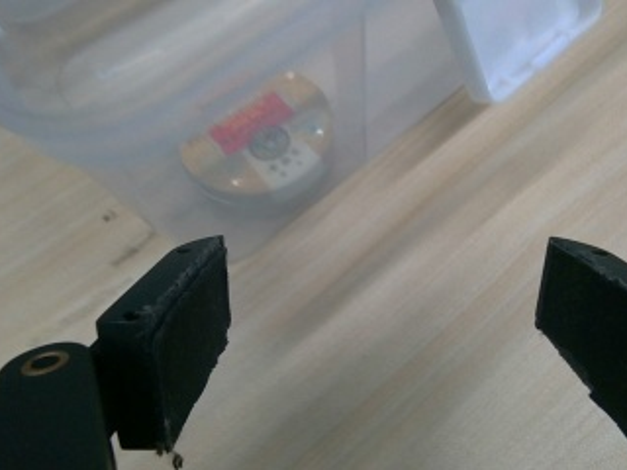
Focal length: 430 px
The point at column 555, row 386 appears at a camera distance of 15.9 cm.
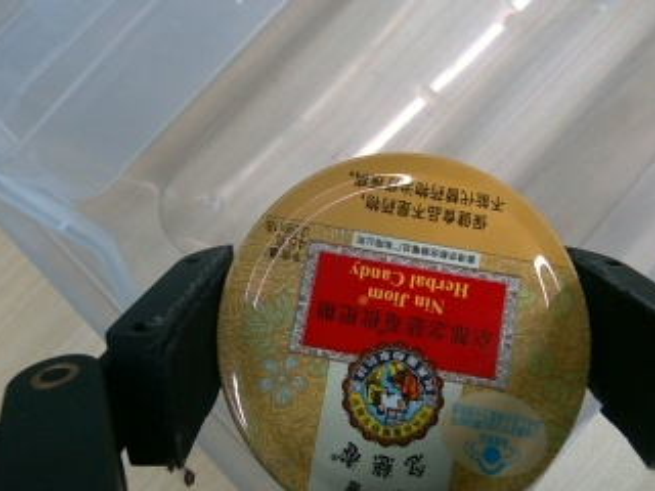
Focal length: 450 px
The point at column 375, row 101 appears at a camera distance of 22.6 cm.
